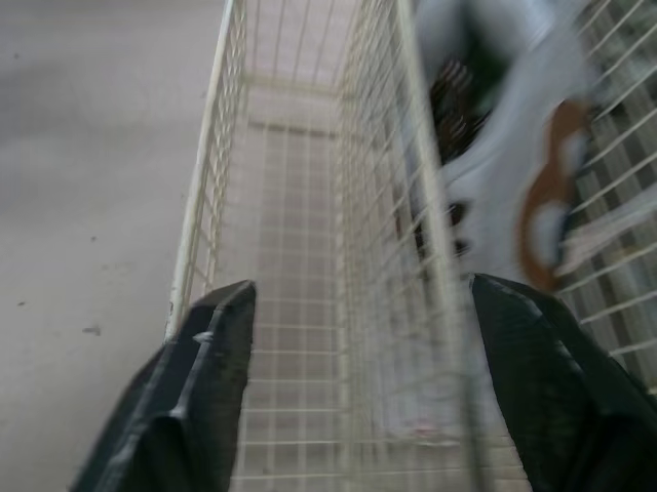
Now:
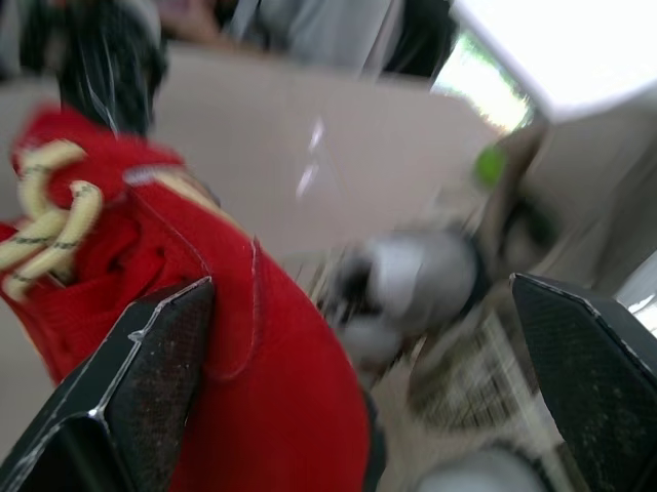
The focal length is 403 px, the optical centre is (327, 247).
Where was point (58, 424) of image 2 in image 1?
on the gripper
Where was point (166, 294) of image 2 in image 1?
on the gripper
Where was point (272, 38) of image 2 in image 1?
out of view
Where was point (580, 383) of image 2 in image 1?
on the gripper
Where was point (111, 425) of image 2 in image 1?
on the gripper
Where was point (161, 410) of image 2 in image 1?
on the gripper
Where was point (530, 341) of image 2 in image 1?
on the gripper
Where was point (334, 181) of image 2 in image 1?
out of view
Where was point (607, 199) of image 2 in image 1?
out of view
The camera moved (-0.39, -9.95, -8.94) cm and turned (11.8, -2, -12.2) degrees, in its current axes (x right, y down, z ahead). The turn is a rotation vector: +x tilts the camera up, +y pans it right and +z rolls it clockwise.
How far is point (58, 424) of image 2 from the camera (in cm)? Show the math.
Same point in image 1: it moves with the camera, so can't triangulate
Depth: about 5.5 cm
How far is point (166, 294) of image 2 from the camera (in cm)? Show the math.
Same point in image 1: it moves with the camera, so can't triangulate
Depth: about 7.8 cm
